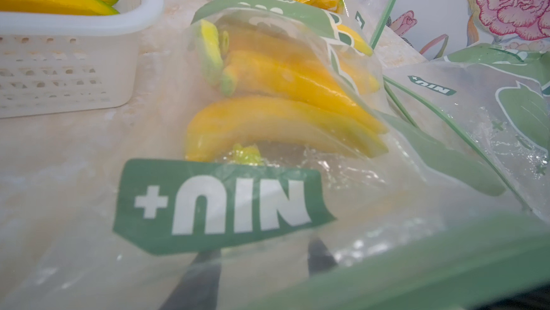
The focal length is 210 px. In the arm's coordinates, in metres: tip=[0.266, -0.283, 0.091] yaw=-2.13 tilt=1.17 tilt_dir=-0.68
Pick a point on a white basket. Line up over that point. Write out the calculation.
White basket: pixel (46, 64)
Going straight down, the gripper lands at: (233, 273)
Offset right in the picture ~ -0.139 m
Offset up in the picture ~ 0.091 m
Picture right, in the arm's axes = (cos(yaw), sin(yaw)) = (cos(-2.13), sin(-2.13)) = (-0.531, -0.848)
Picture up, in the arm's axes = (-sin(yaw), cos(yaw)) = (0.848, -0.531)
Move = offset right * picture right + offset up * picture up = -0.139 * (-0.531, -0.848) + 0.091 * (0.848, -0.531) = (0.151, 0.070) m
Goal = tip + move = (0.266, -0.283) + (0.151, 0.070) = (0.417, -0.213) m
Length of the move = sqrt(0.151**2 + 0.070**2) = 0.166 m
Lined up before the move (within 0.02 m)? 0.166 >= 0.02, so no
